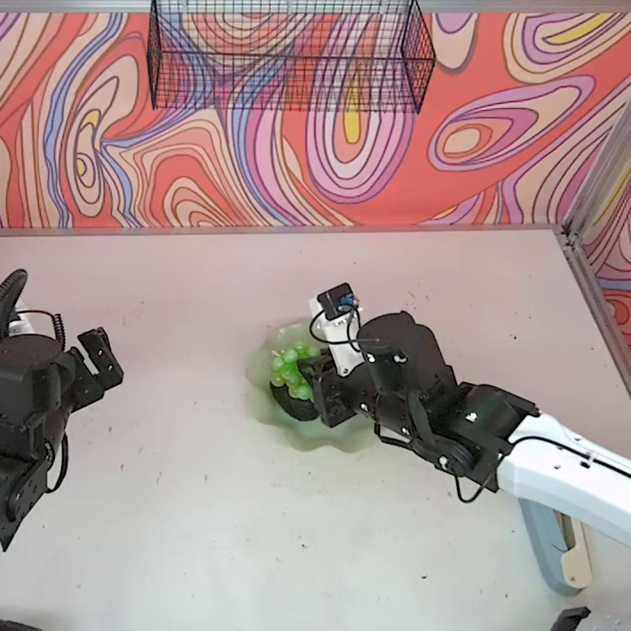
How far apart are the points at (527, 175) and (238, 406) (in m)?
0.693
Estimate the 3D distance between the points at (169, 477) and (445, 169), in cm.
73.6
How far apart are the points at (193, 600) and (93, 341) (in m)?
0.372
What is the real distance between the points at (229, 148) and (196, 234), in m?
0.201
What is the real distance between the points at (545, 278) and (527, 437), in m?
0.758
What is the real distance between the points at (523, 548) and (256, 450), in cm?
37.7
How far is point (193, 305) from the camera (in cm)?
114.0
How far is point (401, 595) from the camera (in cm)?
83.2
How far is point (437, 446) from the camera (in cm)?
57.1
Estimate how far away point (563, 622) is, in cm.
70.7
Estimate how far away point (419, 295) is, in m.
1.149
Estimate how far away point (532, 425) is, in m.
0.552
